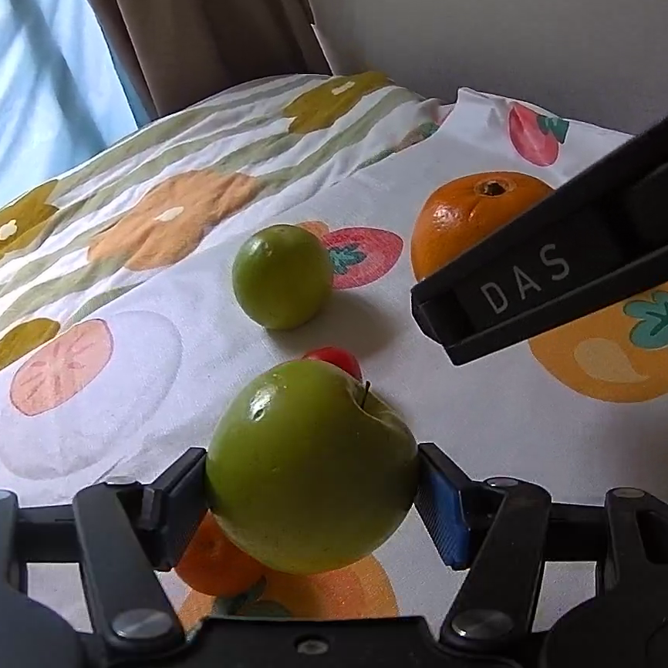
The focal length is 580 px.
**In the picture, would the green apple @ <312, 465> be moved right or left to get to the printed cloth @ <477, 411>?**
Right.

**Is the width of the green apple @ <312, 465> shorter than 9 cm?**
Yes.

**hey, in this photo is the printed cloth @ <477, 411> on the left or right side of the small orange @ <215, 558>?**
Right.

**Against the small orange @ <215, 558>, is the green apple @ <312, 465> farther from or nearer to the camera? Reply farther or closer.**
Closer.

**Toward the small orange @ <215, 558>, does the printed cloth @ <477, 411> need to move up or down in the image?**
Down.

